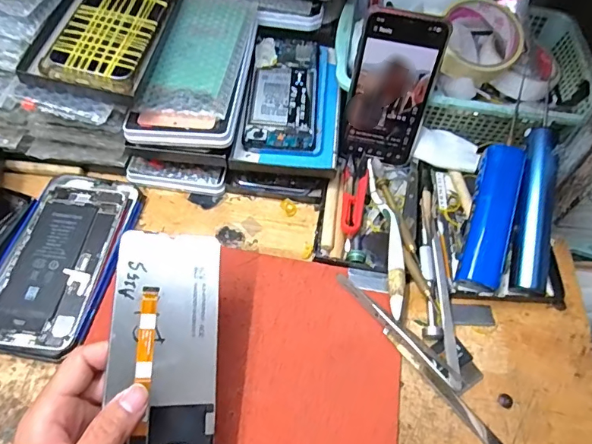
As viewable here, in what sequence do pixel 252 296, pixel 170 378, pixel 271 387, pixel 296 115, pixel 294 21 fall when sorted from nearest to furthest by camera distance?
pixel 170 378, pixel 271 387, pixel 252 296, pixel 296 115, pixel 294 21

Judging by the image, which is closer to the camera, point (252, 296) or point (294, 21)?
point (252, 296)

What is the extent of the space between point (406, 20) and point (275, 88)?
0.473 feet

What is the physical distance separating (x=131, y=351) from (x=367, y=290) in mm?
198

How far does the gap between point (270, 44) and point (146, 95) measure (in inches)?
6.12

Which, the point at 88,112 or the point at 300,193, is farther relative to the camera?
the point at 300,193

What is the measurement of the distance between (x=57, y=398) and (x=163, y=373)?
6.3cm

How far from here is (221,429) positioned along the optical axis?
0.332 meters

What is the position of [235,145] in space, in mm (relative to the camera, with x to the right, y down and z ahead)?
(-59, -74, 439)

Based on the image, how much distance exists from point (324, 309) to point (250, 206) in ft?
0.427

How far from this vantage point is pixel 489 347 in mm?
381

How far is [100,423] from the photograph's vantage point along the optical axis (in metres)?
0.264

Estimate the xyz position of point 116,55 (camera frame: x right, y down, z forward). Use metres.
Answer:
(-0.157, -0.146, 0.396)

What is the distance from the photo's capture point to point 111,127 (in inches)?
16.23

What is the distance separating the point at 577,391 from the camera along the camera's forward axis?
0.362 m

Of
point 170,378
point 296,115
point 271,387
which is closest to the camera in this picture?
point 170,378

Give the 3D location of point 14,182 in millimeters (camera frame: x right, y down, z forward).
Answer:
(-279, -39, 447)

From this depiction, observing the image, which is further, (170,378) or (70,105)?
(70,105)

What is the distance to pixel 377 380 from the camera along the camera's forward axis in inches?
14.10

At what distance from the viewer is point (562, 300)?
405 millimetres

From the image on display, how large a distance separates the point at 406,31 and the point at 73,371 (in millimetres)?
368

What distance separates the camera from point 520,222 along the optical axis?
1.334 feet

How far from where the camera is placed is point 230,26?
1.508ft
